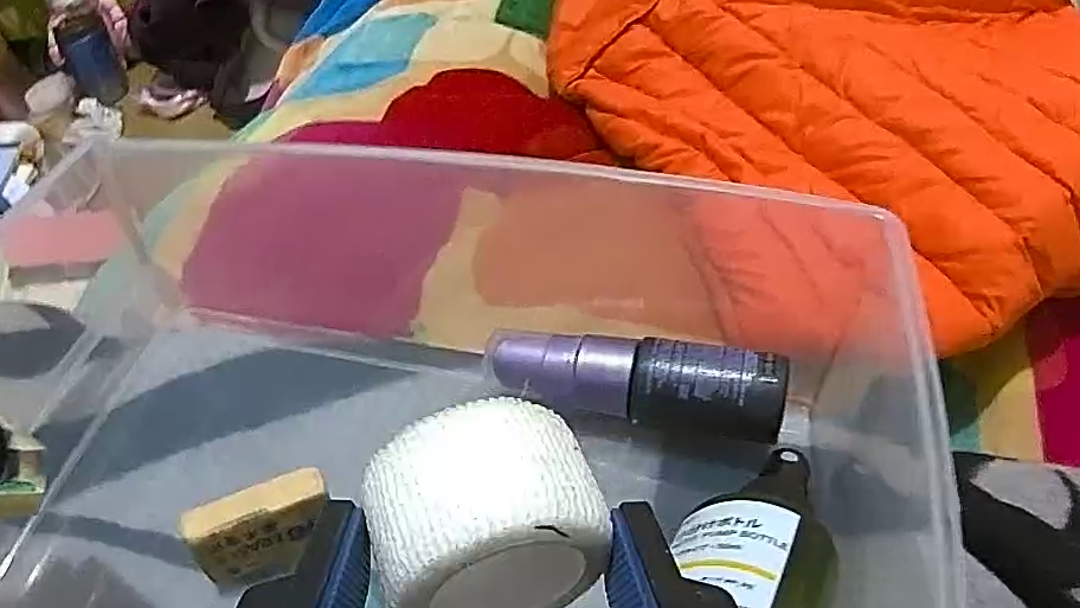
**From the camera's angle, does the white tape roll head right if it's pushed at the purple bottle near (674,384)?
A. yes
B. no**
A.

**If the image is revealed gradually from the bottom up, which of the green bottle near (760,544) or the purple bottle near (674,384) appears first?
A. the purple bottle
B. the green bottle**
B.

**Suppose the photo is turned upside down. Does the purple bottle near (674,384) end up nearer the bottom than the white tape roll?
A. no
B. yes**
B.

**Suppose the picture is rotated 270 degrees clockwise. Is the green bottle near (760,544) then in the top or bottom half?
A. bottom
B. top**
B.

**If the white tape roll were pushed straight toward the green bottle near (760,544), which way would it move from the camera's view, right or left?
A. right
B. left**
A.

